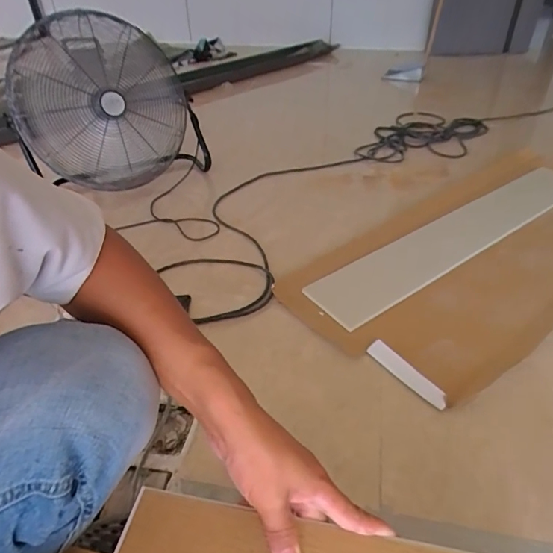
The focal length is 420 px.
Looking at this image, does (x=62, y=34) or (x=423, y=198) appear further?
(x=423, y=198)

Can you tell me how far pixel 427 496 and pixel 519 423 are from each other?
226 millimetres

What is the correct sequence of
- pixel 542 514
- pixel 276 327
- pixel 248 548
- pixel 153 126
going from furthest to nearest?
pixel 153 126 → pixel 276 327 → pixel 542 514 → pixel 248 548

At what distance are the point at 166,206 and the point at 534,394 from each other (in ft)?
4.052

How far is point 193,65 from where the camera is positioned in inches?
94.05

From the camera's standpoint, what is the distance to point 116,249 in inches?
15.09

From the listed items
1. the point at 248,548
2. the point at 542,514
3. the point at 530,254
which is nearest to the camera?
the point at 248,548

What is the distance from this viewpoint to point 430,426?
754 millimetres

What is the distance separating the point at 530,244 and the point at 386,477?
824 mm

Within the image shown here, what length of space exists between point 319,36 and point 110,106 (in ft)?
5.013

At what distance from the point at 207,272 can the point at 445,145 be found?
1.209 m

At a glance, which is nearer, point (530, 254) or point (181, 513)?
point (181, 513)

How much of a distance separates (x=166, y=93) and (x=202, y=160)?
23.5 centimetres

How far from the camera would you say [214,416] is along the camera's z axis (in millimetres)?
339

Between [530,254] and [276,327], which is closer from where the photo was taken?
[276,327]

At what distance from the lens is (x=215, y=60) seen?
7.794 ft

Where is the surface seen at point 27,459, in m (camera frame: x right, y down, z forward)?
(-0.158, 0.116, 0.275)

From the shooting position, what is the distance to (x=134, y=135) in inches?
52.06

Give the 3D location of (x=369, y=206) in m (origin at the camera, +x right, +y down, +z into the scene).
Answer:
(0.321, -0.241, 1.427)

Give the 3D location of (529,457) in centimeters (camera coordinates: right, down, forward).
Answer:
(42.6, 30.5, 69.9)

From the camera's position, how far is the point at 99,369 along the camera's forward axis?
30.1cm

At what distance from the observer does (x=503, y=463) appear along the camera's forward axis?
27.10 inches

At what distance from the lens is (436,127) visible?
1830 mm
